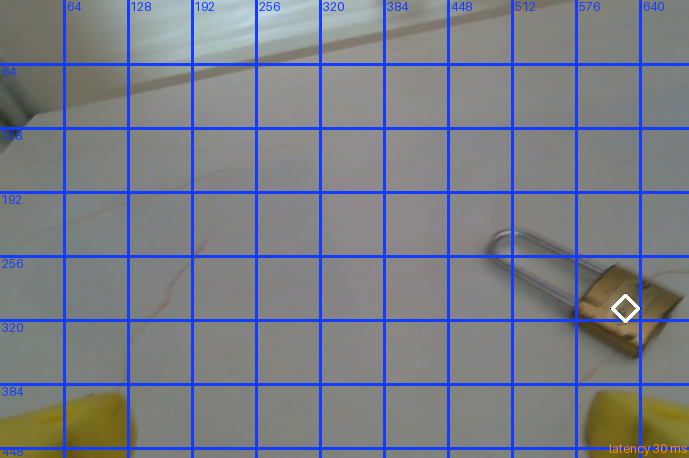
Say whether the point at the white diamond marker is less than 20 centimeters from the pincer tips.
yep

